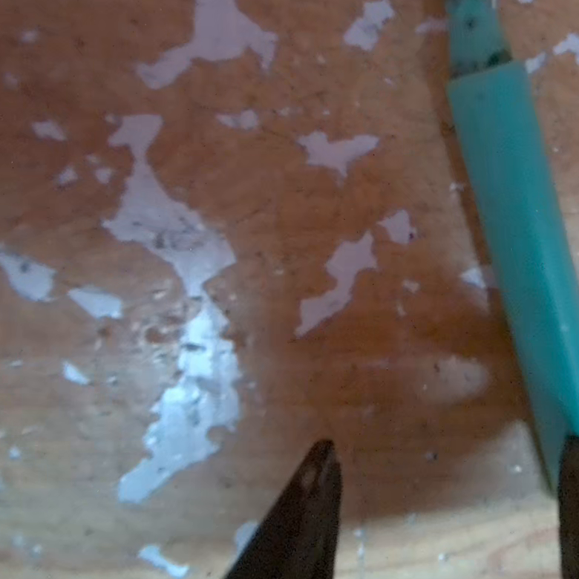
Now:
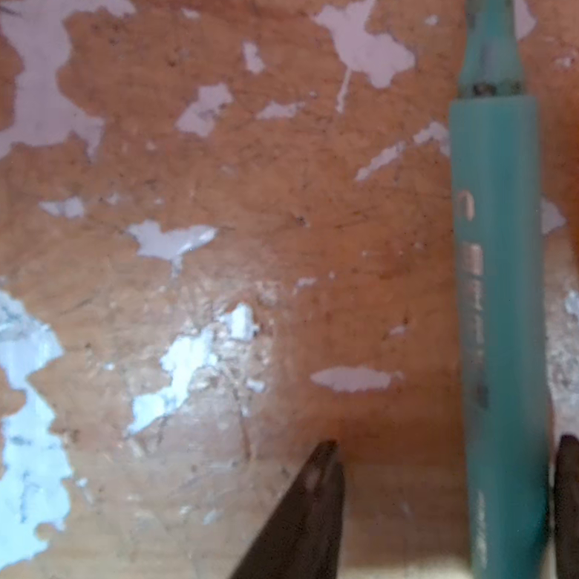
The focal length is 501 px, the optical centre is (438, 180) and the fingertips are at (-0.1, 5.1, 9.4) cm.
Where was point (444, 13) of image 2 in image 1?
out of view
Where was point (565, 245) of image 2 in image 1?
out of view
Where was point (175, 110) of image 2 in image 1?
[342, 25]
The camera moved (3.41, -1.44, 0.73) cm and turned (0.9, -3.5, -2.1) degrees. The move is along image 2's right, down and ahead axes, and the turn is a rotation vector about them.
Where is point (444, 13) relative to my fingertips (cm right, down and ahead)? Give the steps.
In image 1: out of view, so can't triangulate
Depth by eye ≈ 8.8 cm
Right of the camera ≈ 0.1 cm
Down from the camera ≈ -2.7 cm
From the fingertips = (right, down, depth) − fingertips = (0.1, -2.7, 8.8) − (-0.1, 5.1, 9.4) = (0.2, -7.8, -0.6) cm
If I closed now, would that point be between the fingertips? no
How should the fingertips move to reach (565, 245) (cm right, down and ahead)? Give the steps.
In image 1: out of view, so can't triangulate
Depth by eye ≈ 9.7 cm
Right of the camera = (x − centre x) × depth / focal length = (565 − 438) × 9.7 / 501 = 2.5 cm
Down from the camera = (y − centre y) × depth / focal length = (245 − 180) × 9.7 / 501 = 1.3 cm
From the fingertips = (right, down, depth) − fingertips = (2.5, 1.3, 9.7) − (-0.1, 5.1, 9.4) = (2.6, -3.8, 0.3) cm
If I closed now, would that point be between the fingertips? no
